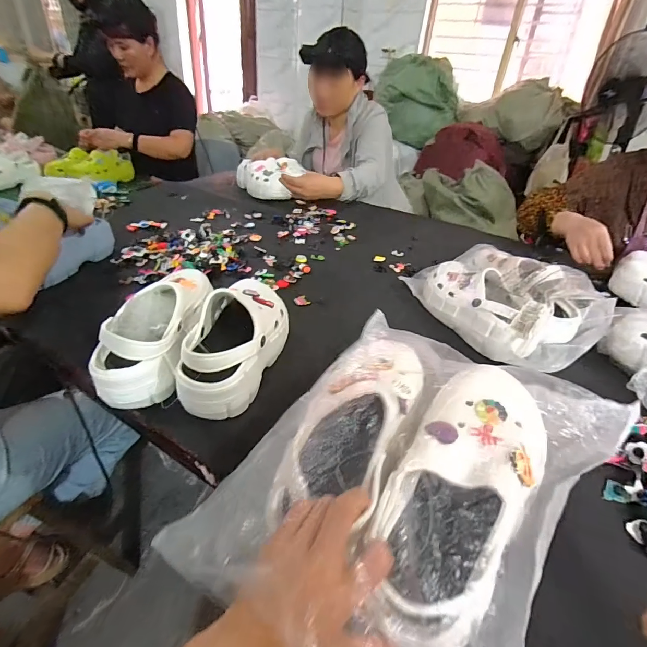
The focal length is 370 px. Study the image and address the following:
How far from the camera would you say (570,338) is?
1.991ft

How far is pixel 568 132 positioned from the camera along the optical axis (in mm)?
2174

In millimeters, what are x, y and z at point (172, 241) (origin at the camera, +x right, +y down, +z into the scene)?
(-341, -185, 825)

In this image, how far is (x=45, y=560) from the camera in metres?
0.786

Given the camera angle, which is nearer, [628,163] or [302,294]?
[302,294]

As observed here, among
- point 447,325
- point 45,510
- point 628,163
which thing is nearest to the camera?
point 447,325

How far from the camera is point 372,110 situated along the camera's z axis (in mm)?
1157

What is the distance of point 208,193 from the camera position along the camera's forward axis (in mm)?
1165

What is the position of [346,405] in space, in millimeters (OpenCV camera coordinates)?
(20, 74, 338)

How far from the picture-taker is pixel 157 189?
121.2 centimetres

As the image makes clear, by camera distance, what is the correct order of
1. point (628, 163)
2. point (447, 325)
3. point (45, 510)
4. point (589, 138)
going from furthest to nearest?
point (589, 138), point (628, 163), point (45, 510), point (447, 325)

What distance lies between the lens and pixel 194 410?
445 mm

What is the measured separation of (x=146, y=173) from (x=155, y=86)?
351 mm

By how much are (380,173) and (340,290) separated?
563 millimetres

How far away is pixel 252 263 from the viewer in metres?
0.794

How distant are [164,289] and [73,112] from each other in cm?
240.9

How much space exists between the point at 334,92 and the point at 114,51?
0.908 metres

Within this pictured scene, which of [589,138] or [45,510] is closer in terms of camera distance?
[45,510]

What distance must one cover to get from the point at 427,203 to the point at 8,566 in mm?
2239

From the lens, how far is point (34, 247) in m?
0.494

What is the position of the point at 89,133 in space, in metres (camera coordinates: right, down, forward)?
(-0.878, -0.714, 1.359)

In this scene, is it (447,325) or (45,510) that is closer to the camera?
(447,325)

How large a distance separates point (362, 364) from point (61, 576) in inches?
35.93
